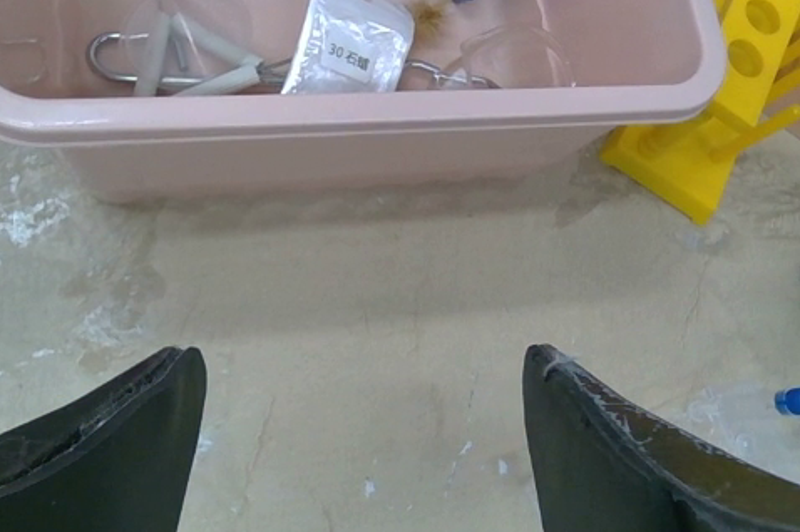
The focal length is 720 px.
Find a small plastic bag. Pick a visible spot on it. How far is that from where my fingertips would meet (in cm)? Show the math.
Where the fingertips would meet: pixel (361, 363), depth ~ 14.8 cm
Small plastic bag: pixel (355, 37), depth ~ 38.0 cm
Forward = object depth - fingertip depth = 38.0 - 14.8 = 23.2 cm
Right of the fingertips ~ -1.5 cm
Down from the fingertips ~ -13.3 cm
Distance = sqrt(forward**2 + right**2 + down**2) = sqrt(23.2**2 + (-1.5)**2 + (-13.3)**2) = 26.8 cm
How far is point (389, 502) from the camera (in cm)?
35.5
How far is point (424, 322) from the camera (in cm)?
38.4
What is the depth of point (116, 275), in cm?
35.1
